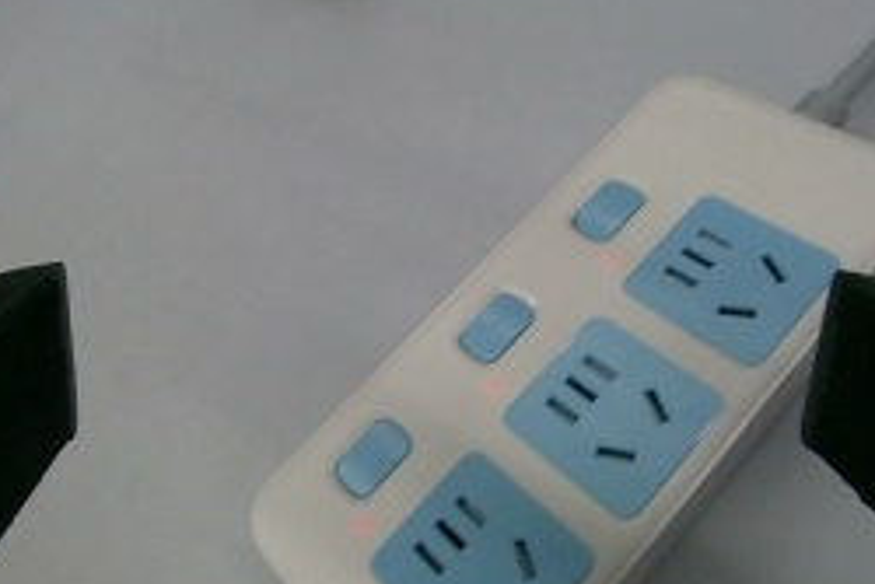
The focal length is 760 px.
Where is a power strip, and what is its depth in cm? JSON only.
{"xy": [481, 501], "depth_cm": 15.9}
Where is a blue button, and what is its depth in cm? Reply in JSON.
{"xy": [379, 452], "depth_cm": 17.2}
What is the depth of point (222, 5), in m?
0.34
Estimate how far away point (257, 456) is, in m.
0.21
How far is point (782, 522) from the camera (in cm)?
16.4
